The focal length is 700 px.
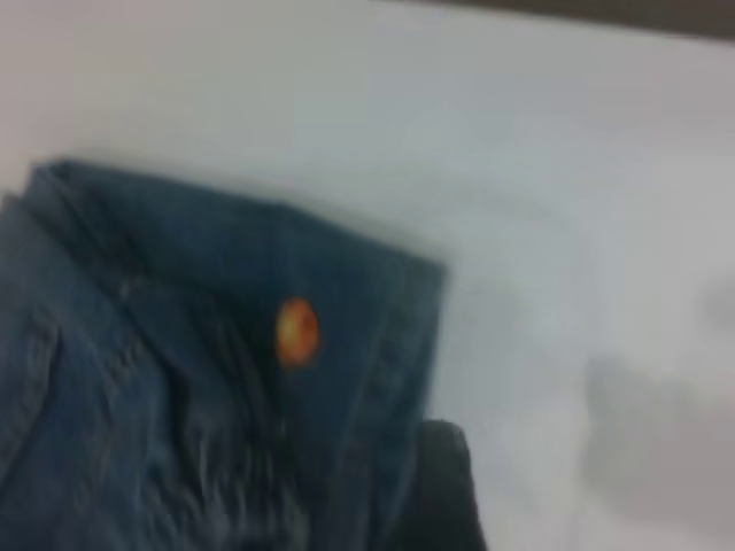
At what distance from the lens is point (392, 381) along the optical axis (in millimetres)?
297

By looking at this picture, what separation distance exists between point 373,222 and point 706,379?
154mm

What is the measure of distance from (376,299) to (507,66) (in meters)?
0.122

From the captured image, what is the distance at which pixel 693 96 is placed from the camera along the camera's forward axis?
0.289 m

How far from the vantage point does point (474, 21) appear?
0.330m

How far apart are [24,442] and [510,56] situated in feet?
0.972

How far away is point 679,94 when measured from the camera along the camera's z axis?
29.1 cm

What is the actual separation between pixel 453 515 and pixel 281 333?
221 mm

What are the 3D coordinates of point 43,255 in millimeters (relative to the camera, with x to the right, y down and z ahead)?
(-152, -13, 337)

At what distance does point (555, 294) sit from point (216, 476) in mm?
157

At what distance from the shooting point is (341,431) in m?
0.295

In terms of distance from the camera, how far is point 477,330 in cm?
30.5

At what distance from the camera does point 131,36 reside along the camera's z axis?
399 millimetres

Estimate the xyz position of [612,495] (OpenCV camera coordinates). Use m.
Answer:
(0.099, 0.085, 0.279)

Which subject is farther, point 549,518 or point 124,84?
point 124,84

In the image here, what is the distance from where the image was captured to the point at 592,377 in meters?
0.287

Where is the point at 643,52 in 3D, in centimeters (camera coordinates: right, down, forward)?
(12.0, -9.8, 30.0)

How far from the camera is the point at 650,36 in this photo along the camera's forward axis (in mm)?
301

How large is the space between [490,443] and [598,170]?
0.214 metres

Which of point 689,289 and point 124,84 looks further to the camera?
point 124,84
